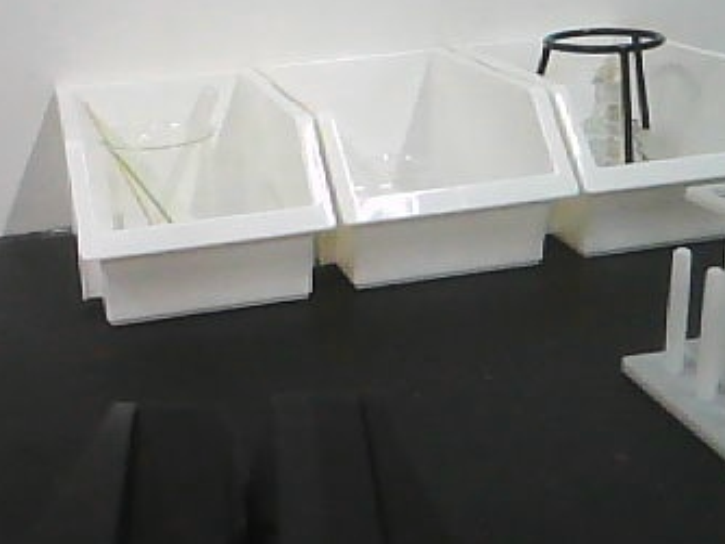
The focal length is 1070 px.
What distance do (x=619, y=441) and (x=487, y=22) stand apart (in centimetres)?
46.3

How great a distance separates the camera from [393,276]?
69.3cm

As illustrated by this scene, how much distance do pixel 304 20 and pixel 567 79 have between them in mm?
205

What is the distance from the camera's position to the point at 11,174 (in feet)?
2.632

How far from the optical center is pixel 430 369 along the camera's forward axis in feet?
1.919

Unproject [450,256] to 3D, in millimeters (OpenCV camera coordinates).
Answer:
(56, -10, 699)

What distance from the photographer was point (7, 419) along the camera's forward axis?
543mm

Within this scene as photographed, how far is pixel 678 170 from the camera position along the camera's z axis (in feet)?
2.314

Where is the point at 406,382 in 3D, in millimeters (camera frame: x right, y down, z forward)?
(23, 58, 572)

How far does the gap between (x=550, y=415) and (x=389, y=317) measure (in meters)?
0.139

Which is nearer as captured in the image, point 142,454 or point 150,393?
point 142,454

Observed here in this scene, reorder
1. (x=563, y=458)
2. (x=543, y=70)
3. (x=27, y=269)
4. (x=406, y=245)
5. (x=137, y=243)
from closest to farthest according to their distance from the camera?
(x=563, y=458) < (x=137, y=243) < (x=406, y=245) < (x=27, y=269) < (x=543, y=70)

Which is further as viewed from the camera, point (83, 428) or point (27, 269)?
point (27, 269)

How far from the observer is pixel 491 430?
0.524 m

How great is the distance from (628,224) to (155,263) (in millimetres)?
313

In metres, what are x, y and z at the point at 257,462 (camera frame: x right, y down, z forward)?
(-0.010, 0.018, 0.104)

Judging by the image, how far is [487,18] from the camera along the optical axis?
880 mm

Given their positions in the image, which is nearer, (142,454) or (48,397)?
(142,454)

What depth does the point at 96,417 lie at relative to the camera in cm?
54.4

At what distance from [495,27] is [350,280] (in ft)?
1.001

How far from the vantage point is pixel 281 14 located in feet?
2.707

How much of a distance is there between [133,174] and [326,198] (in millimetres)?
134

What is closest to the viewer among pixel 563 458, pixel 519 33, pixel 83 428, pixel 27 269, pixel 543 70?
pixel 563 458
